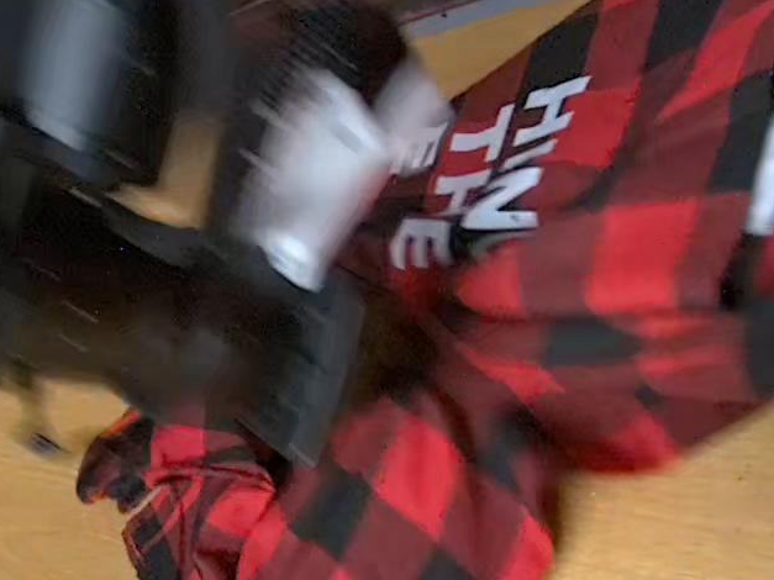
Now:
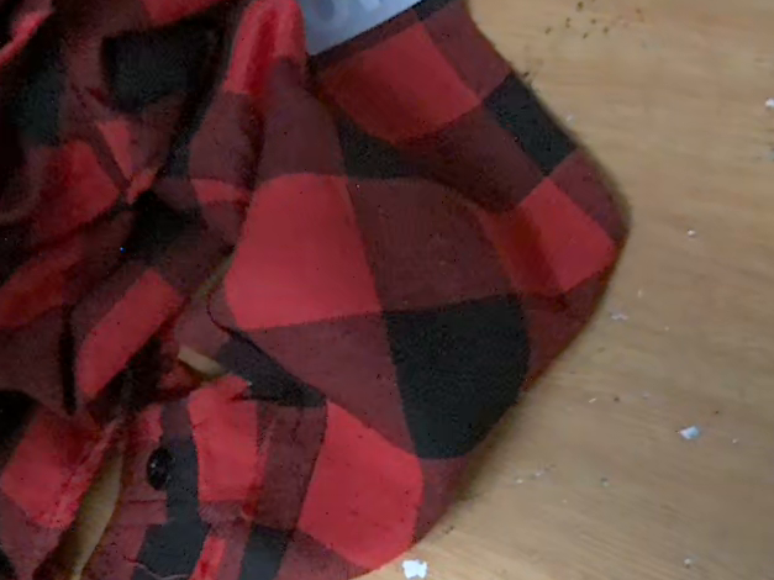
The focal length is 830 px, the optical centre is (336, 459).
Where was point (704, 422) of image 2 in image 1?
out of view
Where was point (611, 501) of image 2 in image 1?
out of view
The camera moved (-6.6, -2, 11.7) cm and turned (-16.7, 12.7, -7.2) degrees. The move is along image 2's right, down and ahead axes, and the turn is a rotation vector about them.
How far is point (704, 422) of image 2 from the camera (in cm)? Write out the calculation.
Same point in image 1: out of view, so can't triangulate
Depth ≈ 21.8 cm
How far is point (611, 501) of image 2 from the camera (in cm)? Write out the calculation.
Same point in image 1: out of view, so can't triangulate
Depth ≈ 22.2 cm
